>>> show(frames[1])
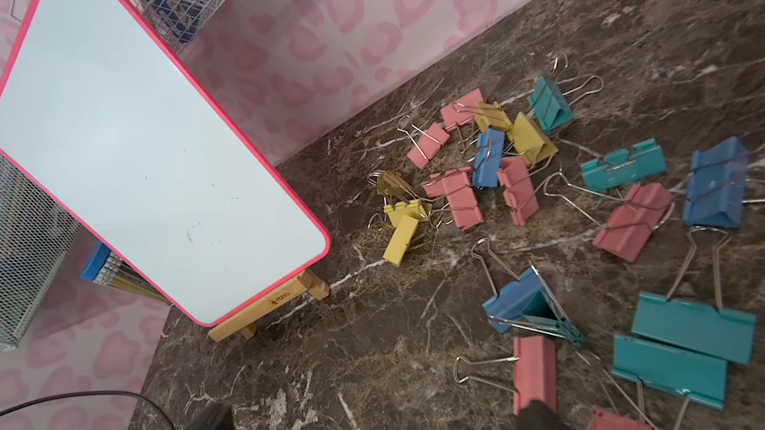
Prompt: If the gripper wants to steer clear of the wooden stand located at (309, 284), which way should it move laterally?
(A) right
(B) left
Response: A

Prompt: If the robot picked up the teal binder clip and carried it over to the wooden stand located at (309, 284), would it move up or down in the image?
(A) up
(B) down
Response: B

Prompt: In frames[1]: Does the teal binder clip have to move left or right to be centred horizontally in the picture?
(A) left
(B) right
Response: A

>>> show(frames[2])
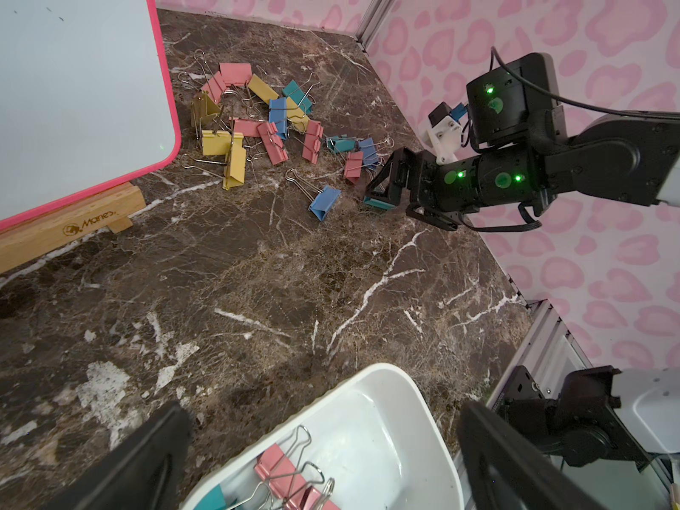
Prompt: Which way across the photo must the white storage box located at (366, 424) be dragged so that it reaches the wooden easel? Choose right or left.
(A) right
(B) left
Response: B

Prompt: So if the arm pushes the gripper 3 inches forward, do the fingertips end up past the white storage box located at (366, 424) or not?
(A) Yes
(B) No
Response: B

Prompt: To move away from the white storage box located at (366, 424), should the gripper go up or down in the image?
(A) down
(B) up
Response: B

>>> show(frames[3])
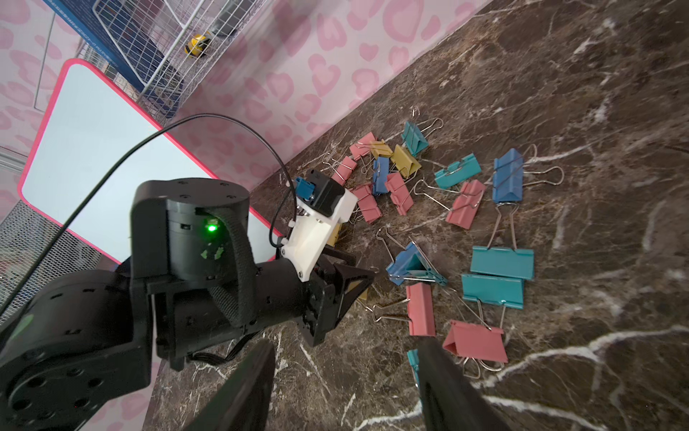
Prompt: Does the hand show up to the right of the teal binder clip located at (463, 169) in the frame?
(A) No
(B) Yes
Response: A

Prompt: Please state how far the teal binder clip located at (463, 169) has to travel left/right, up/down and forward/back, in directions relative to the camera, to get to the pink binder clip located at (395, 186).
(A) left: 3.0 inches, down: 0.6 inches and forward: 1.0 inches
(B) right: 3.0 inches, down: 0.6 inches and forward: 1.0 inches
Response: A

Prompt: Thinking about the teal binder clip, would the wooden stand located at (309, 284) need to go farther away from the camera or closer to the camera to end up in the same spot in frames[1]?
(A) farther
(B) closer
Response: B

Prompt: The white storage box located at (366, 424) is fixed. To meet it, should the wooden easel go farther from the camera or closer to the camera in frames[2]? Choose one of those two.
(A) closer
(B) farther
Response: B

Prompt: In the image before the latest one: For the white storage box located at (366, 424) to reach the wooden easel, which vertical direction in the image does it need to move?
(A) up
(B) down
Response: A

